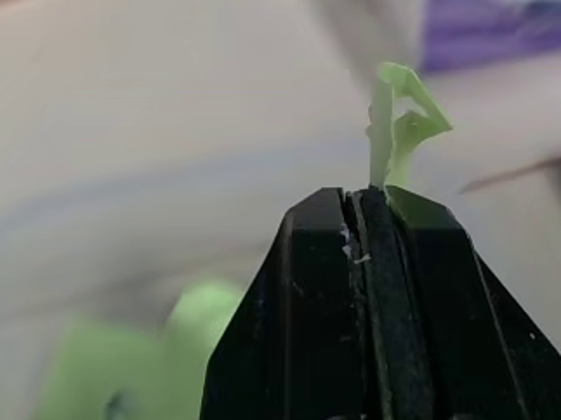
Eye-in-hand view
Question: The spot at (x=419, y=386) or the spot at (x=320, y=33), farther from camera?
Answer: the spot at (x=320, y=33)

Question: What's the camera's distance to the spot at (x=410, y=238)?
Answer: 76 mm

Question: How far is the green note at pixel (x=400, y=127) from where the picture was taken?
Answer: 103 mm

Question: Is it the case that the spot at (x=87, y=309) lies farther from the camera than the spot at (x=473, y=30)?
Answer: no

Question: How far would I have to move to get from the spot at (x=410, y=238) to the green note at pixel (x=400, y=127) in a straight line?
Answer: 32 mm

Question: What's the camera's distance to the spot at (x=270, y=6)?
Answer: 359 mm

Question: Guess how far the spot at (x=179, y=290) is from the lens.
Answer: 233 mm

